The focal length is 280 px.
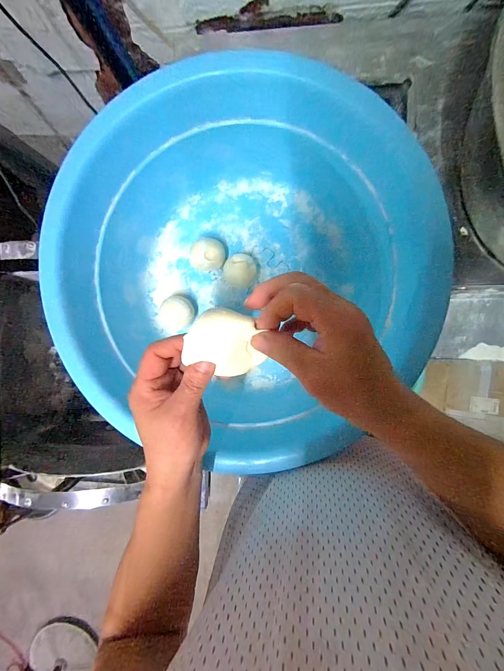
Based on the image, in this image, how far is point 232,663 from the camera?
18.6 cm

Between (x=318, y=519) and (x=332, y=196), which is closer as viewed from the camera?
(x=318, y=519)

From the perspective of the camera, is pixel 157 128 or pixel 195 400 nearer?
pixel 195 400

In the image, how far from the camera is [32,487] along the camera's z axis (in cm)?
120.0

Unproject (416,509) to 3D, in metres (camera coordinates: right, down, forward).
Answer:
(0.157, 0.166, 0.264)

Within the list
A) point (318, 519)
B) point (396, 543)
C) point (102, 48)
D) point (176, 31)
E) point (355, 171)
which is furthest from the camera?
point (102, 48)

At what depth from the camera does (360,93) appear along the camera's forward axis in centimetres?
31.1

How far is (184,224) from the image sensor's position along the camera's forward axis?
1.682ft

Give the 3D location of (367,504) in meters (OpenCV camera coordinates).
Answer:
(0.113, 0.166, 0.271)

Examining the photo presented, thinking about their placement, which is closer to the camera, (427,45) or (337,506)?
(337,506)

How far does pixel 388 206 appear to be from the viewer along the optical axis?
358mm

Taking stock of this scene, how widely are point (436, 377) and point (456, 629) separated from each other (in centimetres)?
146.4

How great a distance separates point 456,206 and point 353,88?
28.8 centimetres

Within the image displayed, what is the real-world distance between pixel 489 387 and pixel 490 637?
1668 mm

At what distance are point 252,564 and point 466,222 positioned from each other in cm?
58.1

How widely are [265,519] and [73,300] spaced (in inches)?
14.67

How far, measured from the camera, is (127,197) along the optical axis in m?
0.418

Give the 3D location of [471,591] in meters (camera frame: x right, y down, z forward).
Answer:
(0.150, 0.175, 0.189)

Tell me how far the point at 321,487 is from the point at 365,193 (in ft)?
1.244

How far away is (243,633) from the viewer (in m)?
0.200

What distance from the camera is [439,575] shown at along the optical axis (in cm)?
20.2

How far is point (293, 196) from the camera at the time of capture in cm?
48.8

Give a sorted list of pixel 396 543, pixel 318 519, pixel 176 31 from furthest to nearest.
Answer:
pixel 176 31, pixel 318 519, pixel 396 543
